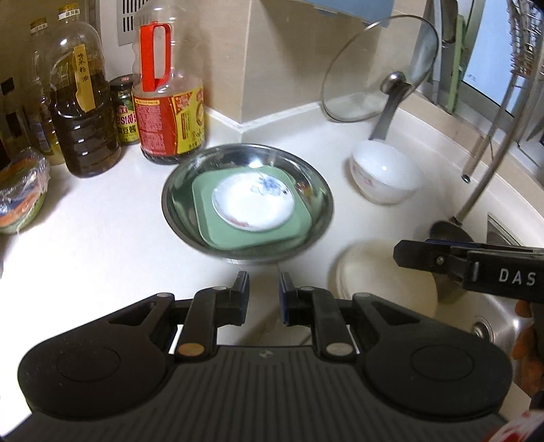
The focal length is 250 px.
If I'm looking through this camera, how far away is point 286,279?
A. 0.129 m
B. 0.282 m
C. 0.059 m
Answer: A
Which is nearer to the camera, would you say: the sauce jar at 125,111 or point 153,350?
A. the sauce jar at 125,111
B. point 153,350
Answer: B
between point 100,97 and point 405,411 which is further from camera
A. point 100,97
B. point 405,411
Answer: A
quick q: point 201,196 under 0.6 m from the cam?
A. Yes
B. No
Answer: A
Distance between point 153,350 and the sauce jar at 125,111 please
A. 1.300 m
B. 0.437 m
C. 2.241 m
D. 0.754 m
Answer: B
